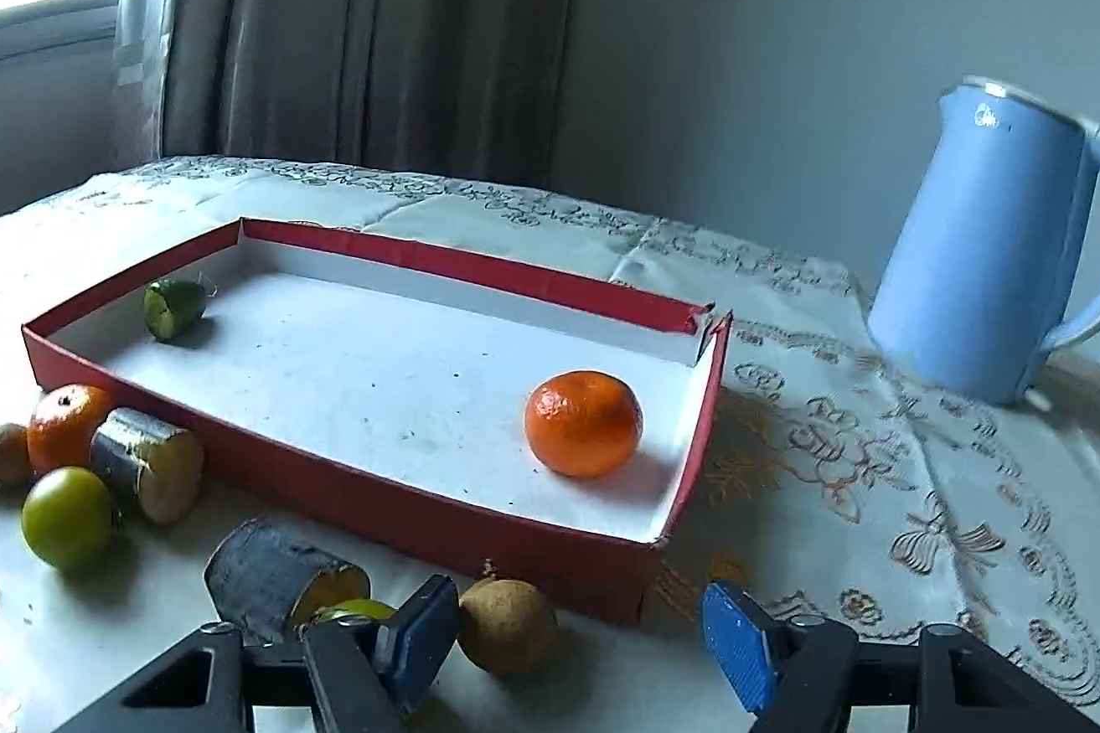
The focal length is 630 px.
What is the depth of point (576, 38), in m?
1.144
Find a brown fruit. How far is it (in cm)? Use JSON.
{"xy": [509, 628], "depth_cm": 15.3}
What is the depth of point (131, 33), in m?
0.610
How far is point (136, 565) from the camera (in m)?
0.166
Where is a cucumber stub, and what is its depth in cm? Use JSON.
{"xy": [174, 303], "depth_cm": 26.8}
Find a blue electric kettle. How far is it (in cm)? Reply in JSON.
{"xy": [974, 291], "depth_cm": 36.7}
